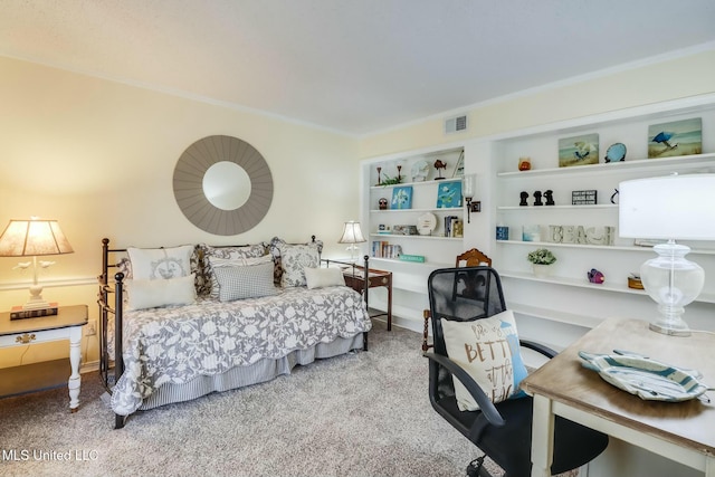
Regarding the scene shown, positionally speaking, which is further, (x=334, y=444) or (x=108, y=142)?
(x=108, y=142)

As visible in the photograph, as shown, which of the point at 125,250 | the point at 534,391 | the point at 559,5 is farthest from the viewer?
the point at 125,250

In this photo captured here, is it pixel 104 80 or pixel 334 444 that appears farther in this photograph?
pixel 104 80

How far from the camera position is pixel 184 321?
7.69ft

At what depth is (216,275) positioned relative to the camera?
2.96 meters

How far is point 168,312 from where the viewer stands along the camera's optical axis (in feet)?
8.06

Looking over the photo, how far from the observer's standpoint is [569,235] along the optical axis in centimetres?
309

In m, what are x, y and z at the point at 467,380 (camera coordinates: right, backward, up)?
(0.42, -1.33, -0.54)

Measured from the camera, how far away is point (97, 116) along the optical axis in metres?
2.89

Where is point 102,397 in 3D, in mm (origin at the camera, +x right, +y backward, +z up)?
(-1777, -2408, -1105)

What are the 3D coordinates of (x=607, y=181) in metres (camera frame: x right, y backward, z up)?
(2.11, -2.93, 0.48)

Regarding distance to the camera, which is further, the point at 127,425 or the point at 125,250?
the point at 125,250

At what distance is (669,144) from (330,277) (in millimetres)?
2941

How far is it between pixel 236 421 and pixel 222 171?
235 centimetres

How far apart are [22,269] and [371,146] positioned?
3693mm

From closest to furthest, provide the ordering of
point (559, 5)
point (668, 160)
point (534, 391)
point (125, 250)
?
1. point (534, 391)
2. point (559, 5)
3. point (668, 160)
4. point (125, 250)

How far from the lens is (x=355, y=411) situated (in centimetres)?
229

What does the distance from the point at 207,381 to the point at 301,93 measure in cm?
256

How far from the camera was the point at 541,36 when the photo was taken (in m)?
2.26

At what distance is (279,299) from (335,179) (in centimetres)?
210

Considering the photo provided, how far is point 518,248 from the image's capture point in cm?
349

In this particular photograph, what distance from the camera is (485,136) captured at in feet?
11.2

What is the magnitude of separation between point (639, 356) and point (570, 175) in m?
2.30
